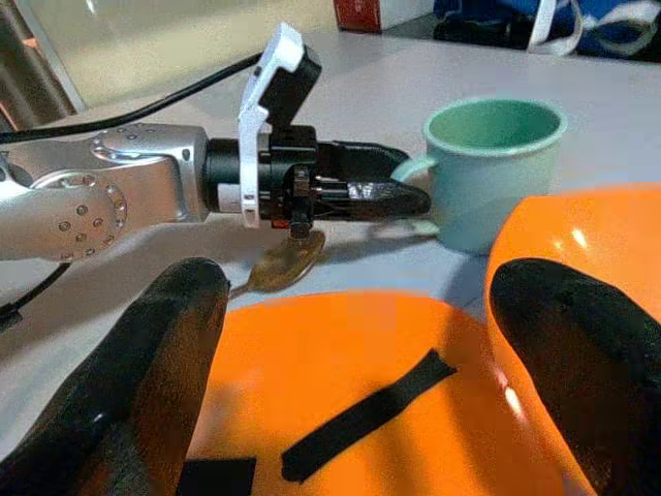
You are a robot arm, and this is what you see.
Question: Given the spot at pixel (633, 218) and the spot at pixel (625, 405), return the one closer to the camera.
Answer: The spot at pixel (625, 405)

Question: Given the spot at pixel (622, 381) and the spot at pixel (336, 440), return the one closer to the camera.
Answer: The spot at pixel (622, 381)

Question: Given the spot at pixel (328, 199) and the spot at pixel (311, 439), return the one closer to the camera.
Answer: The spot at pixel (311, 439)

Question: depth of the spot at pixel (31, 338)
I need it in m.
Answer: 0.277 m

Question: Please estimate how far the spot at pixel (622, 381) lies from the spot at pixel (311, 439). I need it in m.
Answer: 0.161 m

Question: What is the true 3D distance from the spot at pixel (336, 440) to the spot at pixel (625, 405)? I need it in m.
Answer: 0.154 m

